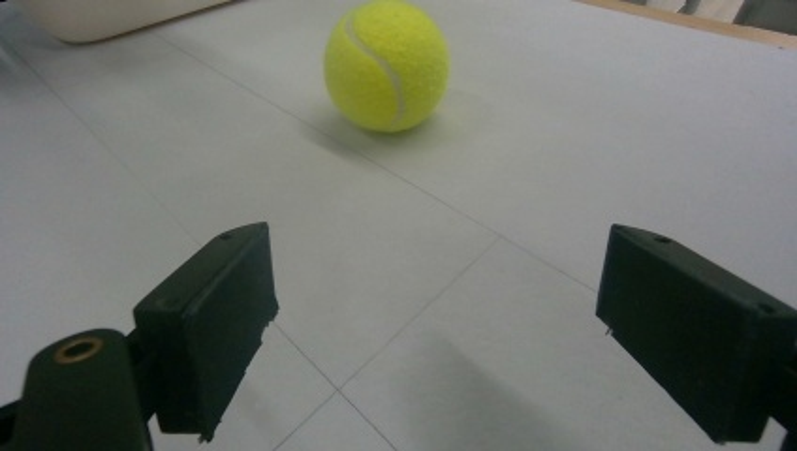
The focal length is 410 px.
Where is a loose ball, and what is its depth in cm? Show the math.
Pixel: (388, 62)
Endpoints: (324, 66), (448, 66)
Apparent size = 448 - 324 = 124 px
Actual size ~ 6.2 cm
Distance from the camera = focal length * actual size / apparent size = 410 * 6.2 / 124 = 20.5 cm
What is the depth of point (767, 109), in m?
0.247
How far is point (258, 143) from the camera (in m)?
0.231
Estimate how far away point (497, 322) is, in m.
0.148
